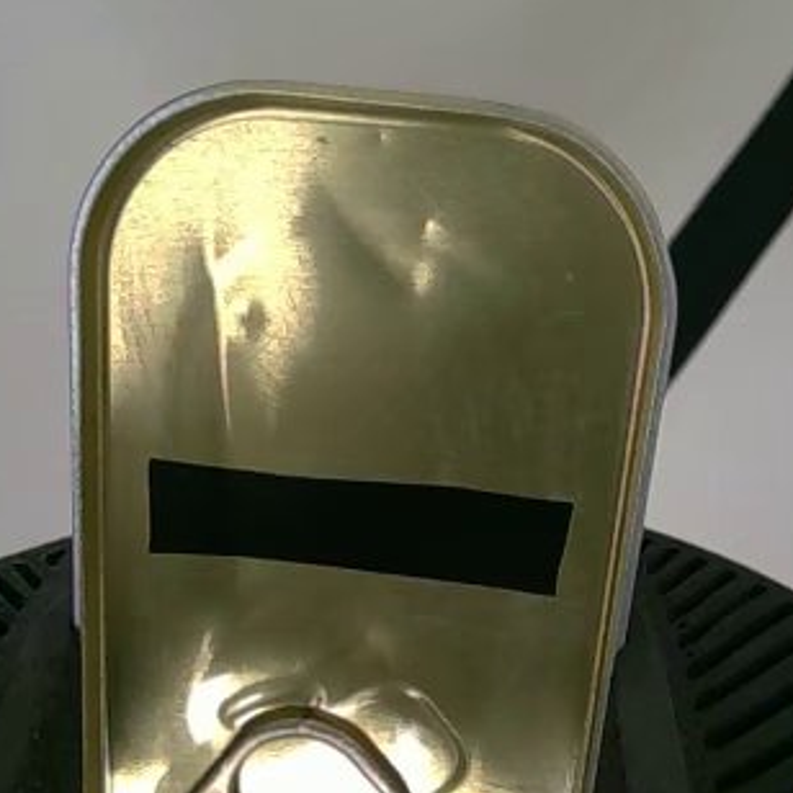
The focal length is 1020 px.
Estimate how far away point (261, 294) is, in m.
0.094
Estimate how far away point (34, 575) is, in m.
0.109
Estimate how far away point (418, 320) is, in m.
0.093
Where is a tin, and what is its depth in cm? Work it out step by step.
Position in the image: (369, 390)
Edge pixels: (74, 530), (632, 590)
Size in pixels = √((632 - 74)² + (590 - 530)²) = 561 px
Physical size ≈ 5.4 cm
Distance from the camera = focal length × physical size / size in pixels = 1020 × 5.4 / 561 = 9.8 cm
